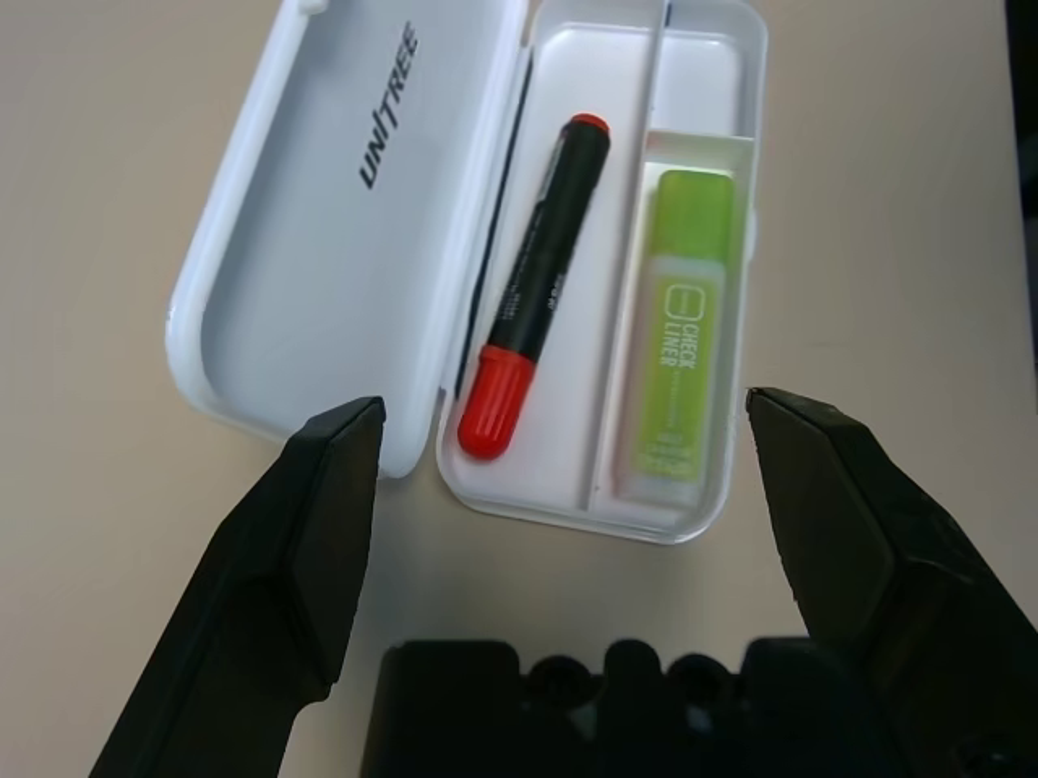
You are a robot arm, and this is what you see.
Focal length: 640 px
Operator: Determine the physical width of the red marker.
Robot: 16 mm
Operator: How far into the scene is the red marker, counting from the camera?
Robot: 195 mm
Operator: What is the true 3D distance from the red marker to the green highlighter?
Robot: 51 mm
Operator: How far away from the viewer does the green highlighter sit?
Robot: 200 mm
